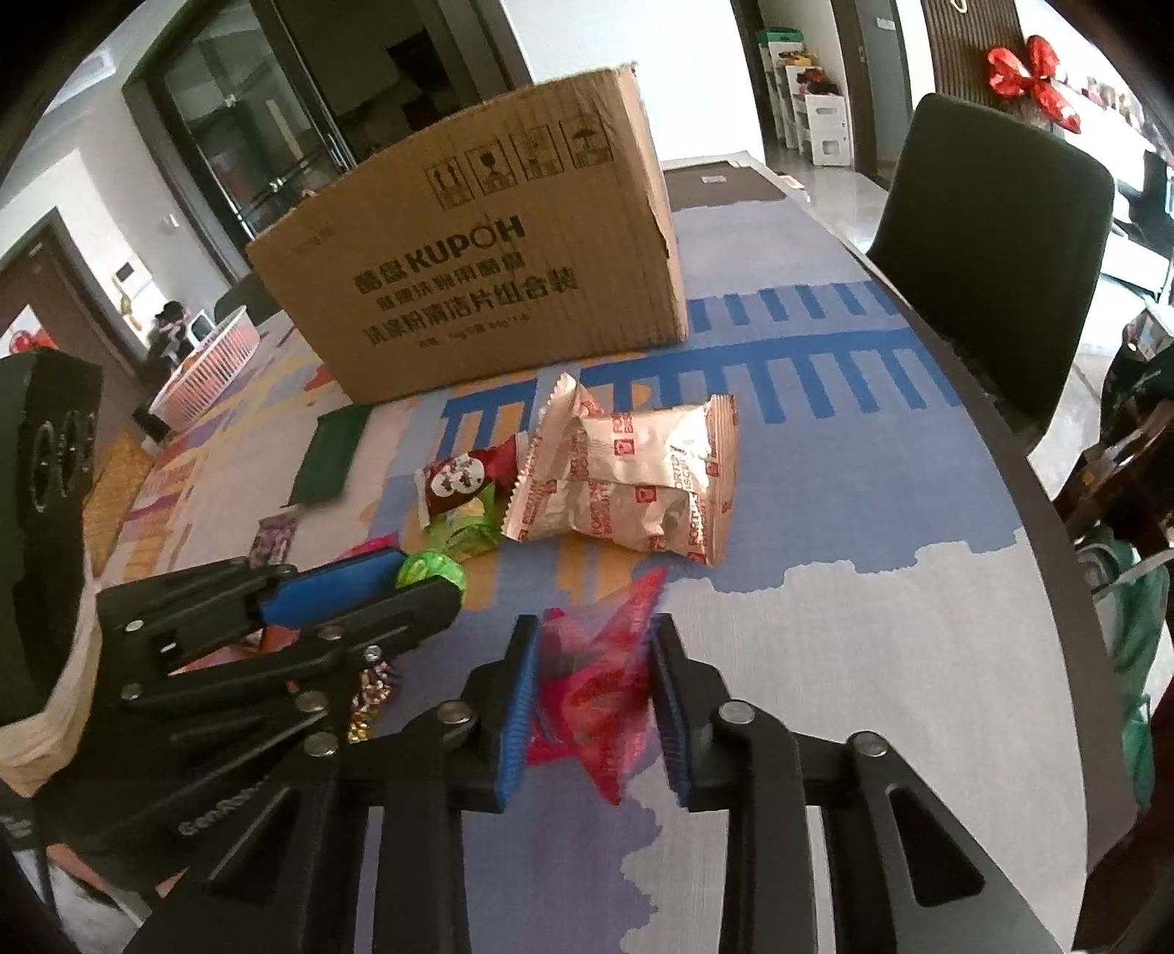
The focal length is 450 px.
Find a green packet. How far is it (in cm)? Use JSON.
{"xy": [467, 531], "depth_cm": 17.9}
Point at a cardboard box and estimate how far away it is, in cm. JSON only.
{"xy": [511, 236], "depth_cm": 18.1}
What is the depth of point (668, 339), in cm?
22.7
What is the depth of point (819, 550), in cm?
14.8
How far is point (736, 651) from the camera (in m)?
0.138
